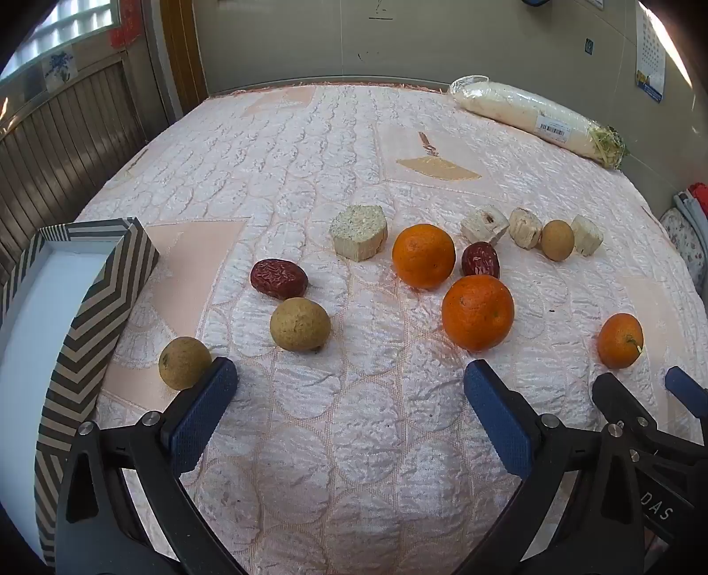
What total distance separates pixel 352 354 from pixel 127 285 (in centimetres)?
13.6

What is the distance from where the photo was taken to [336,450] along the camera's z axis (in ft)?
0.30

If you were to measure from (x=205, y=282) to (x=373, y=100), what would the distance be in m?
0.36

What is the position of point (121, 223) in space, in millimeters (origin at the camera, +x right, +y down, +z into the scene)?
(-150, -43, 127)

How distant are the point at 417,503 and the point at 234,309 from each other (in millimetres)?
122

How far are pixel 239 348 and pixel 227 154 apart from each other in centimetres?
21.6

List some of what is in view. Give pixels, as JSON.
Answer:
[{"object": "smaller orange", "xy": [621, 341]}, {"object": "striped box", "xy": [93, 305]}]

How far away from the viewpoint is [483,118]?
0.31 metres

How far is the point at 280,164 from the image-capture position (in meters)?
0.21

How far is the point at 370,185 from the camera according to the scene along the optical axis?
192 mm

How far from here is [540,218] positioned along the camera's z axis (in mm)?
177

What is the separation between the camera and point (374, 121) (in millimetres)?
275

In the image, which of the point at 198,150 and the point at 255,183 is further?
the point at 198,150

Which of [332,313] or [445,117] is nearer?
[332,313]

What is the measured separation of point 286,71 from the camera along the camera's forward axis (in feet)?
1.63

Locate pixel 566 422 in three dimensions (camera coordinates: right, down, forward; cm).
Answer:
(10.6, 6.5, 8.9)

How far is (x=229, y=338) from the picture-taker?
4.72 inches

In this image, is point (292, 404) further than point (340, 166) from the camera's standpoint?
No
